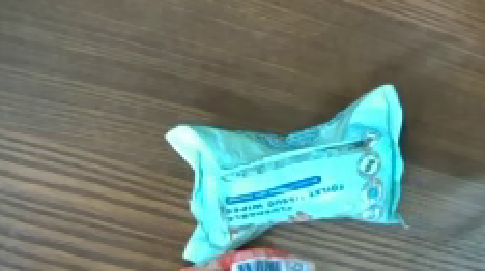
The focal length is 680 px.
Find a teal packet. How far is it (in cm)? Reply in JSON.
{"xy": [320, 172], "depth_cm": 33.6}
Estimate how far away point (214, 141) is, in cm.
33.0
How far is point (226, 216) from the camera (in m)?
0.333
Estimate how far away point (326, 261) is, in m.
0.390
